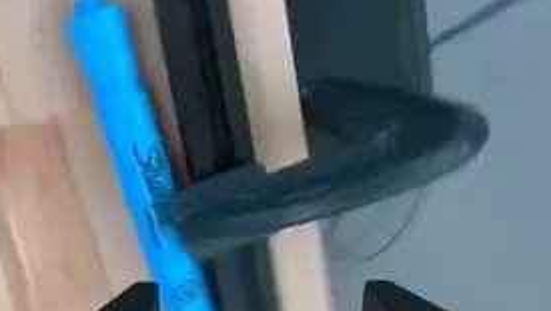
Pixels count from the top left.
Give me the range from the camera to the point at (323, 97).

It's about 0.233 m away.

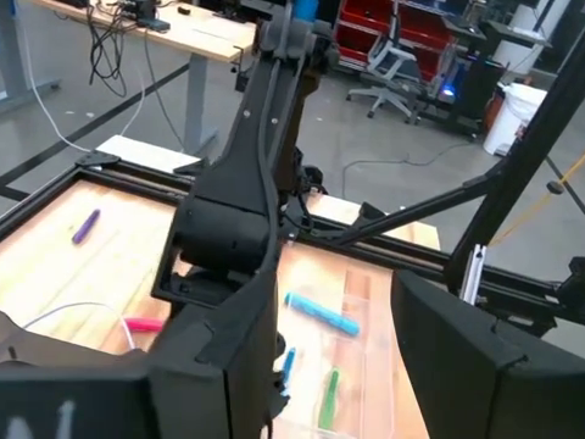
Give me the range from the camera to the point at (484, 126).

It's about 3.860 m away.

